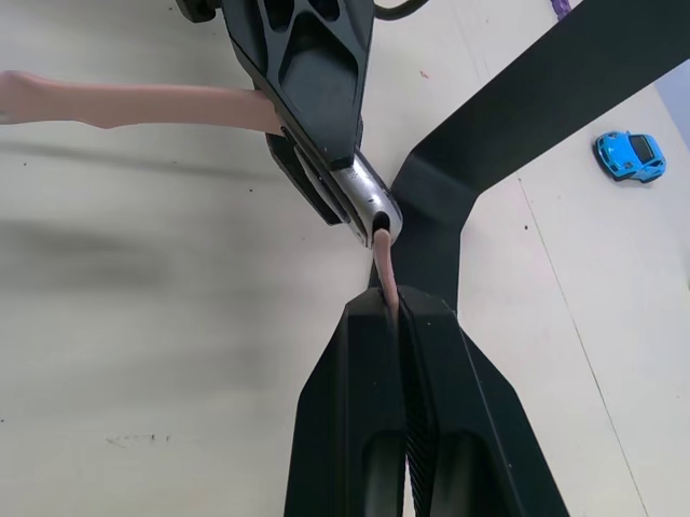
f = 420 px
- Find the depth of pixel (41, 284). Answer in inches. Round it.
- About 6 inches.
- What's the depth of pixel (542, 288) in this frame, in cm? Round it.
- About 30 centimeters.
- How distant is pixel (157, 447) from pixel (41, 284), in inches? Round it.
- About 3 inches.
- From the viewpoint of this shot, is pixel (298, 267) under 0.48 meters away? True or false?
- True.
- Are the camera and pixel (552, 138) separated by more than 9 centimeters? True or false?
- True.
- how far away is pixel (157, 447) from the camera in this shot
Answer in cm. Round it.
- About 15 centimeters.
